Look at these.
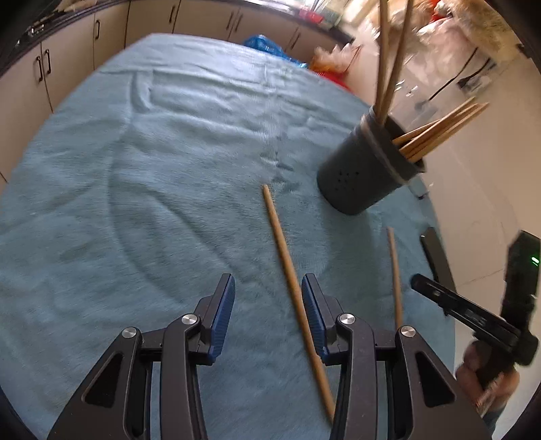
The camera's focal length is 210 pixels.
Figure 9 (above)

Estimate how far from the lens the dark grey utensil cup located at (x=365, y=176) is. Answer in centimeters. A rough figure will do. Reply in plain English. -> Looks like 17 centimetres.
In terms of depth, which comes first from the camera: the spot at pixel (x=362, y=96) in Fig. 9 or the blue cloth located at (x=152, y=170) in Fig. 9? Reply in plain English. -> It's the blue cloth located at (x=152, y=170) in Fig. 9.
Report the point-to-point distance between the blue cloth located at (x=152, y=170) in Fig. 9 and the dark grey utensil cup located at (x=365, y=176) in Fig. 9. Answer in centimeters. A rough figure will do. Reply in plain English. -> Somewhere around 19 centimetres.
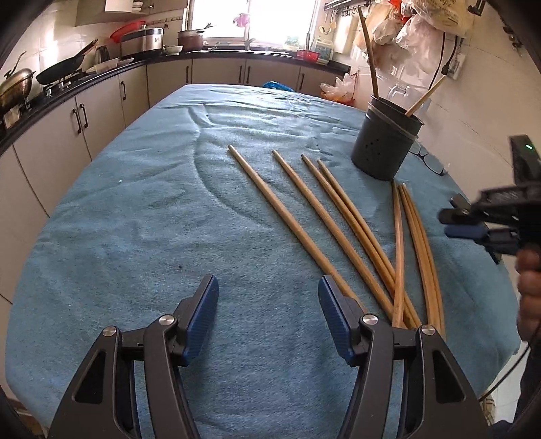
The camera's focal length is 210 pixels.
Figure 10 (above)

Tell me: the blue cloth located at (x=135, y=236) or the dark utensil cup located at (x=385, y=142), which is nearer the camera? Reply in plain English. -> Should be the blue cloth.
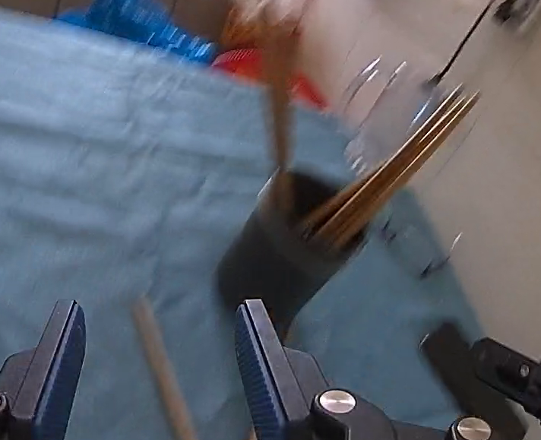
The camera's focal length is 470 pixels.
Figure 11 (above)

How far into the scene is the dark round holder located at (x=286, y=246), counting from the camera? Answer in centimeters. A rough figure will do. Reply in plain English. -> The depth is 31 centimetres.
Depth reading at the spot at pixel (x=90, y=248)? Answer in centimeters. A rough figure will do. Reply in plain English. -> That's 32 centimetres.
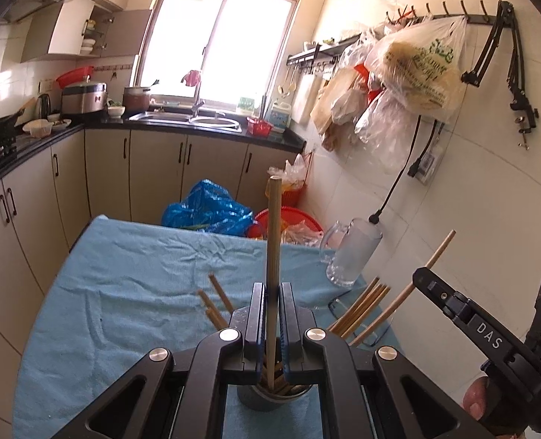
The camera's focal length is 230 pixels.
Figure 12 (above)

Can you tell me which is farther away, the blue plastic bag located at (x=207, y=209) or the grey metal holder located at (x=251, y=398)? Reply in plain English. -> The blue plastic bag is further away.
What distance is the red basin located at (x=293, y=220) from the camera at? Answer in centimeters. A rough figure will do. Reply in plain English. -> The red basin located at (x=293, y=220) sits about 101 centimetres away.
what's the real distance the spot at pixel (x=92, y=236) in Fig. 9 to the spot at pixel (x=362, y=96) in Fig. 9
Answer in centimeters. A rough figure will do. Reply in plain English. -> roughly 111 centimetres
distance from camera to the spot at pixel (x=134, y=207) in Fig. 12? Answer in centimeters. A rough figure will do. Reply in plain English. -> Somewhere near 137 centimetres.
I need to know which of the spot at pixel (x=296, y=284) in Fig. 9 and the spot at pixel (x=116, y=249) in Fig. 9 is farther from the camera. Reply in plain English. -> The spot at pixel (x=296, y=284) in Fig. 9, I'd say.
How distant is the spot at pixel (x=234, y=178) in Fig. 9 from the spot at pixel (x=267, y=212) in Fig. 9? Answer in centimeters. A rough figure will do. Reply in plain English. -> The distance is about 4 centimetres.
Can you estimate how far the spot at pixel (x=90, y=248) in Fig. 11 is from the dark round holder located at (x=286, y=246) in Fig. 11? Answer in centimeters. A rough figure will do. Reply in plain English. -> They're about 14 centimetres apart.
